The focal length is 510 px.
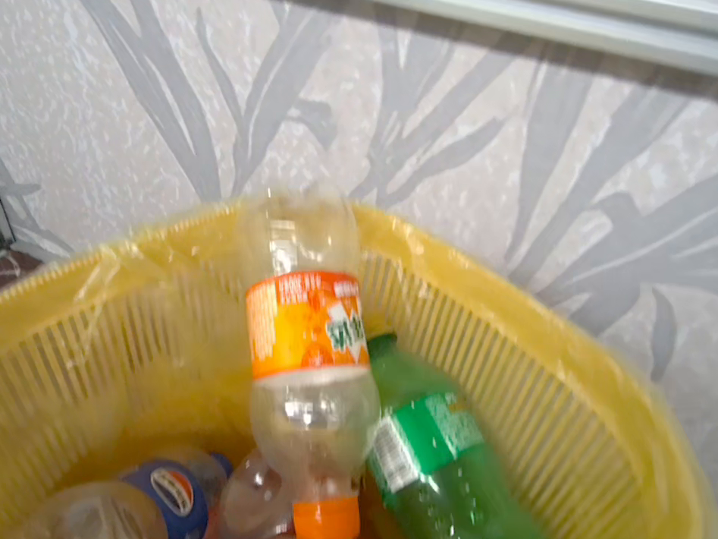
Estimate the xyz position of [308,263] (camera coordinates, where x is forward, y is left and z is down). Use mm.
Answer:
(235, 24, -1)

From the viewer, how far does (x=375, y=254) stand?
0.294m

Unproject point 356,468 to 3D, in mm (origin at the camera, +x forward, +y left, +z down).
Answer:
(230, 2, 88)

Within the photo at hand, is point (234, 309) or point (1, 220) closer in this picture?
point (234, 309)

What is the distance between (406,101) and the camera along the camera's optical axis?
17.04 inches

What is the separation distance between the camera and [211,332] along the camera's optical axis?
0.286m

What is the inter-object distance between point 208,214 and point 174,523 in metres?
0.148

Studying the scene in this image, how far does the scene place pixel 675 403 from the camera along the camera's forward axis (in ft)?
1.520

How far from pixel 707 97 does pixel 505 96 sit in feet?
0.401

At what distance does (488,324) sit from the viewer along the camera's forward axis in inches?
10.26

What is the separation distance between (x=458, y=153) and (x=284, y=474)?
0.293 metres

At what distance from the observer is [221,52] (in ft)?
1.560

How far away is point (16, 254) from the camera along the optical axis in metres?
0.689

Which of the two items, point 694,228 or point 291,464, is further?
point 694,228

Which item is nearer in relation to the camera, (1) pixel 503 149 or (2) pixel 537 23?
(2) pixel 537 23

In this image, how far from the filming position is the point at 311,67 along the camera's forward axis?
1.476ft

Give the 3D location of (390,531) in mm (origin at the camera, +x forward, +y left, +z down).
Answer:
(272, -17, 137)

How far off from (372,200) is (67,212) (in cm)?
44.3

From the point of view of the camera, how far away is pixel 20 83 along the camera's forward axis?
58.9 cm

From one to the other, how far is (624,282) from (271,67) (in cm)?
33.9

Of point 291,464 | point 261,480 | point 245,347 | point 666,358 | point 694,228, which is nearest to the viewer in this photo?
point 291,464

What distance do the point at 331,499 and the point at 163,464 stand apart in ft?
0.338

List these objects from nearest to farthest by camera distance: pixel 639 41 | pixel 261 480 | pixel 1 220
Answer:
pixel 261 480 < pixel 639 41 < pixel 1 220
